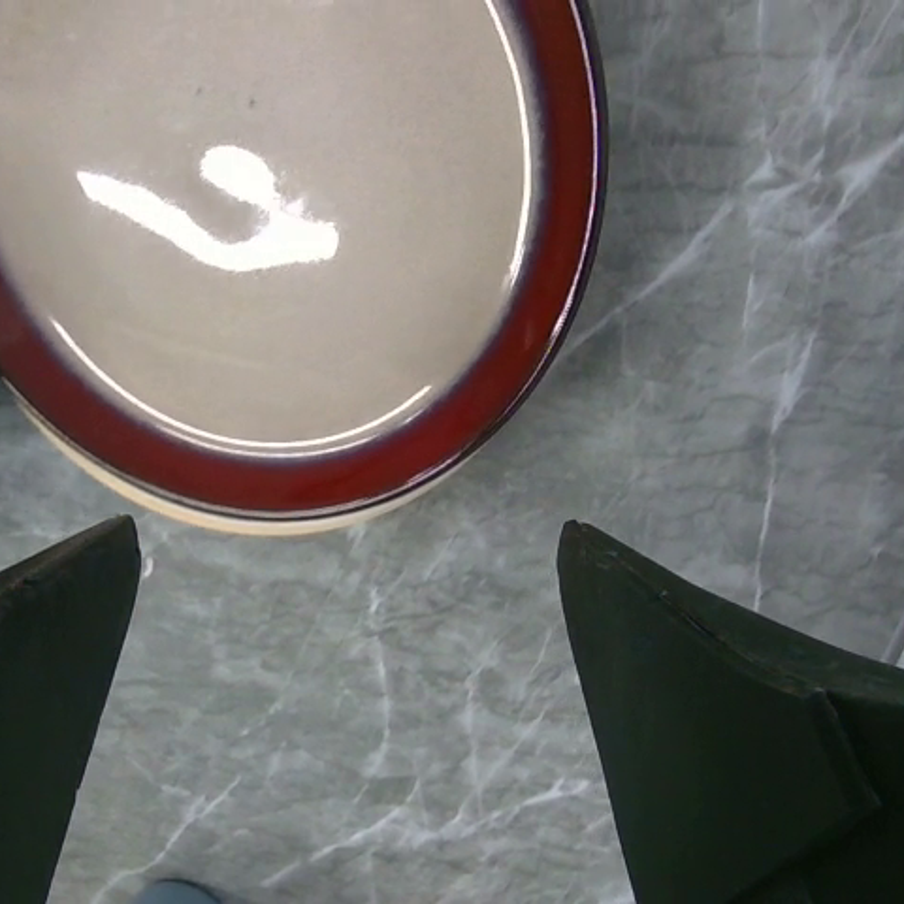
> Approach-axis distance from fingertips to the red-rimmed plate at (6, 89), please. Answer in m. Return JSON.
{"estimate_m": 0.134}
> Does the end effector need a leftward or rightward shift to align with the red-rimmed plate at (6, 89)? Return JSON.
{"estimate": "left"}
